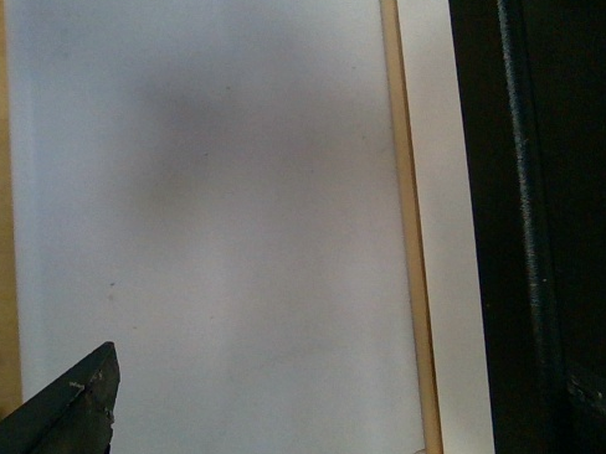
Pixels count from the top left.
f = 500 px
From where this photo was taken, how far away is the point at x=81, y=161?
Answer: 21.8 centimeters.
The point at x=214, y=385 or the point at x=550, y=418, which one's closer?
Answer: The point at x=550, y=418.
How far are the point at x=302, y=112 and the point at x=81, y=161 from each other?
Answer: 11.6 centimeters.
distance camera the point at x=452, y=236
Answer: 24.8 centimeters.
Which is the far one, the point at x=302, y=112 or the point at x=94, y=24?
Answer: The point at x=302, y=112.
Camera-to-point at x=111, y=88 range?
Answer: 22.9 centimeters.
